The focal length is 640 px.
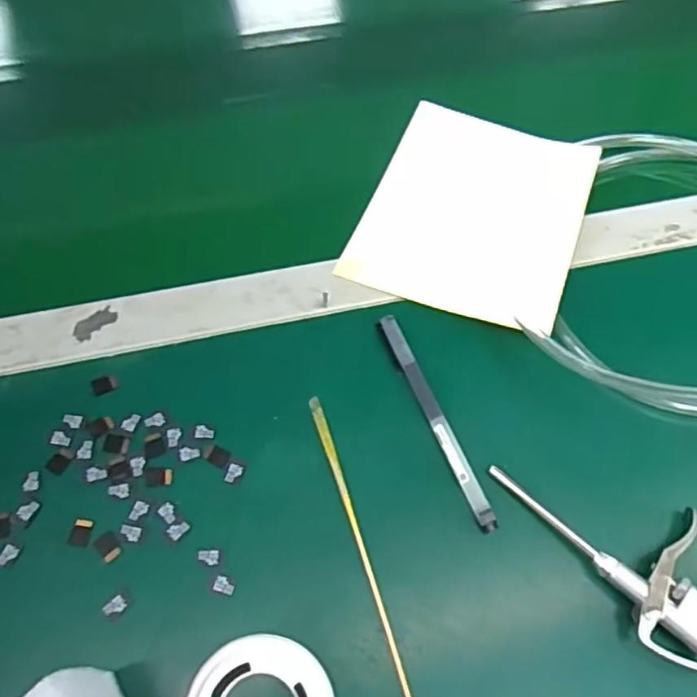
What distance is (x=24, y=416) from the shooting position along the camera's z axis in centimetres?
37.9

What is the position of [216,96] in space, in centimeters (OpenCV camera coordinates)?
(-19.2, -36.7, 93.3)

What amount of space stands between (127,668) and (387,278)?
28.1cm

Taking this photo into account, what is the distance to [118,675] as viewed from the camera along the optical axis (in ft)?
1.056

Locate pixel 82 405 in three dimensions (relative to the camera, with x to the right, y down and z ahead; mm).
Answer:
(-166, 36, 395)

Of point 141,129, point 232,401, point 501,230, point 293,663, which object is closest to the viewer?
point 293,663

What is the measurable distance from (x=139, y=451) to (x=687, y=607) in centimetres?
31.6

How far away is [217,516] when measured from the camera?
1.190 ft

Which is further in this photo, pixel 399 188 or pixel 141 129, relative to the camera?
pixel 141 129

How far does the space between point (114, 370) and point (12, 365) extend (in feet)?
0.226

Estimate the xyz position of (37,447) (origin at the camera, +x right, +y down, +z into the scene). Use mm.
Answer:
(-185, 59, 374)

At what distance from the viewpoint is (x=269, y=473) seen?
37.2 centimetres

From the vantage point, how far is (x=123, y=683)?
32.0 centimetres

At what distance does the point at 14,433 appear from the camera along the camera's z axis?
373mm

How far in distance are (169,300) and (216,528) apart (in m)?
0.156

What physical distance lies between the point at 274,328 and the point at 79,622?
0.202 m

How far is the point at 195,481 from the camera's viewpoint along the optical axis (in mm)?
374

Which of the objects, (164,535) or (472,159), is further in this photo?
(472,159)

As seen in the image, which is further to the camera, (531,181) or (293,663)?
(531,181)

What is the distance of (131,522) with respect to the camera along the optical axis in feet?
1.182

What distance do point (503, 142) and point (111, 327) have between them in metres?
0.322

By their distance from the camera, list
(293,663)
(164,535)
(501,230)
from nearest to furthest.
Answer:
(293,663) → (164,535) → (501,230)

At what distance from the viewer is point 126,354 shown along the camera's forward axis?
41.2 centimetres
